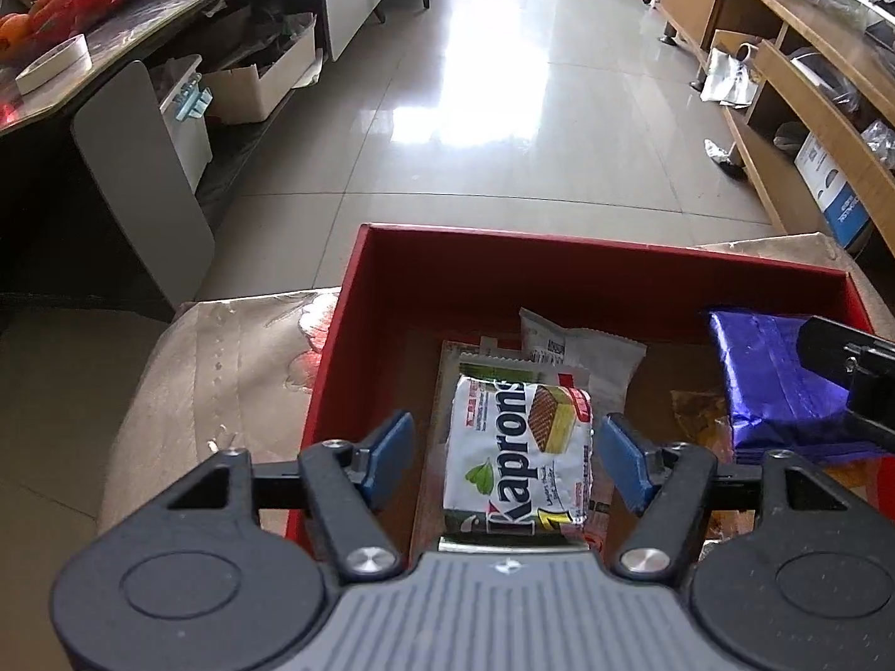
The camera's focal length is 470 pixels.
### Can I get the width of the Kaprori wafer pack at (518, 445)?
5.7 cm.

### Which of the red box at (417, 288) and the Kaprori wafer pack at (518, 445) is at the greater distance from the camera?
The red box.

